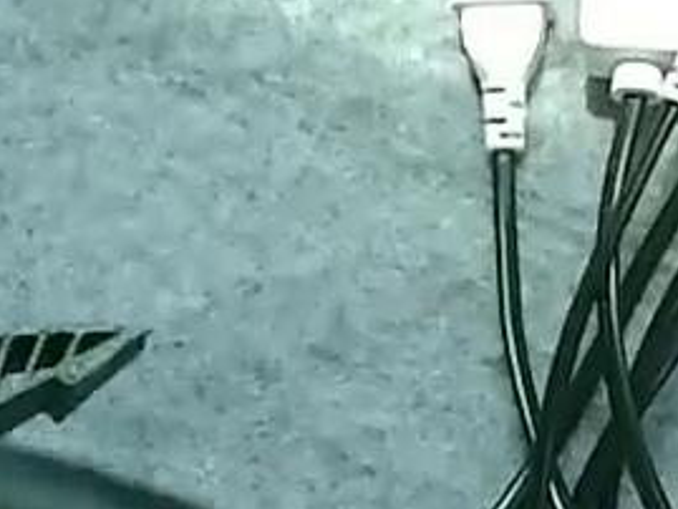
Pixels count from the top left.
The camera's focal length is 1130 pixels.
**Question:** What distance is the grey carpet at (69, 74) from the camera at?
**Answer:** 0.310 m

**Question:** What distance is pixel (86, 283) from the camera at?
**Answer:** 0.293 m

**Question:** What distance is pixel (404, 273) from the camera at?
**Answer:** 0.269 m

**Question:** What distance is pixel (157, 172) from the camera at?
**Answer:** 0.295 m

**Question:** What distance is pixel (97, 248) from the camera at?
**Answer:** 0.294 m

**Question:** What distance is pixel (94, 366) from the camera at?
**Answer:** 0.166 m

